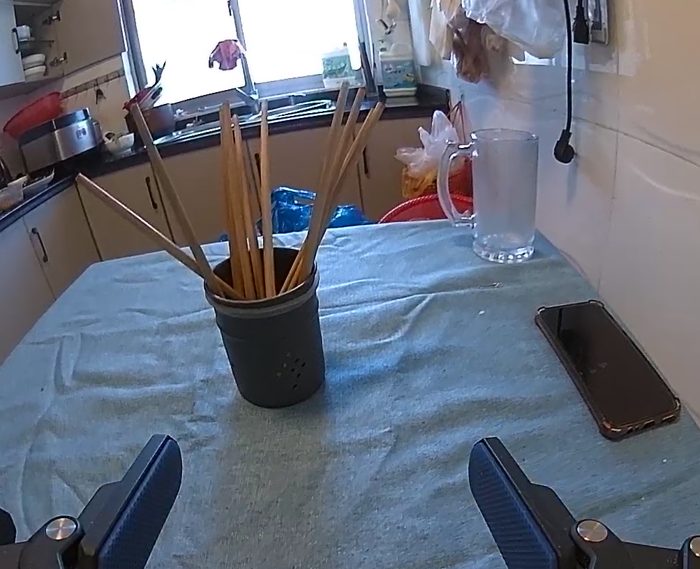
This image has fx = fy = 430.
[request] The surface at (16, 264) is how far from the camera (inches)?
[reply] 40.9 inches
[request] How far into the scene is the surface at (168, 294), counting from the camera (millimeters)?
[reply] 499 millimeters
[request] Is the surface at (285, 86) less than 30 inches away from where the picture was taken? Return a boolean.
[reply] False
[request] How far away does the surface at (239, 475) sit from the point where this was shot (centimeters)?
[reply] 26.0 centimeters
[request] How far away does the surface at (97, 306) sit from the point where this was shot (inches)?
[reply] 19.3 inches
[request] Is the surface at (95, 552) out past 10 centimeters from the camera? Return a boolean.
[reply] False
